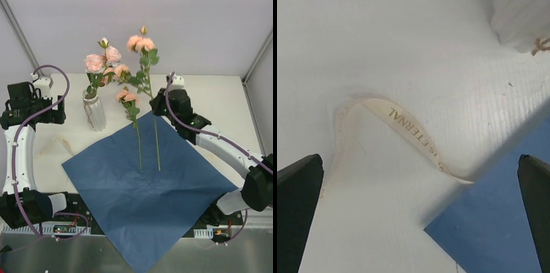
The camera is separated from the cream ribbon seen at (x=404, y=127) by 38.0 cm.
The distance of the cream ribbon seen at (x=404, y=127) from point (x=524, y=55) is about 15.9 cm.
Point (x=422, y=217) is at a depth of 39.1 cm.
